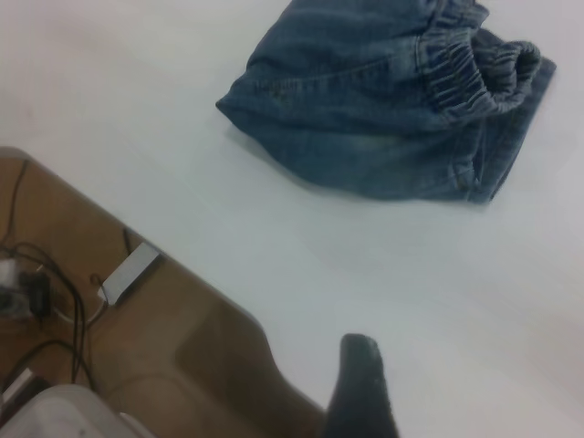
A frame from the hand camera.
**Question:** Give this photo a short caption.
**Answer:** Folded denim on a white table

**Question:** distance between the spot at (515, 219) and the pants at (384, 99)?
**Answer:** 152 mm.

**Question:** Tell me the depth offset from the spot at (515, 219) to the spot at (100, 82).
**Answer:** 122 mm.

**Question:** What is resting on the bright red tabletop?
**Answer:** The tabletop is white, not red; denim clothing rests on it

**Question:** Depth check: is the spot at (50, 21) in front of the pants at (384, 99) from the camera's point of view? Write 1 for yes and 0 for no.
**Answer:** 0

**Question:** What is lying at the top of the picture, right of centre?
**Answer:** A piece of blue denim clothing

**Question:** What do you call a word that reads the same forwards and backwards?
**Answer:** A word that reads the same in both directions is called a palindrome.

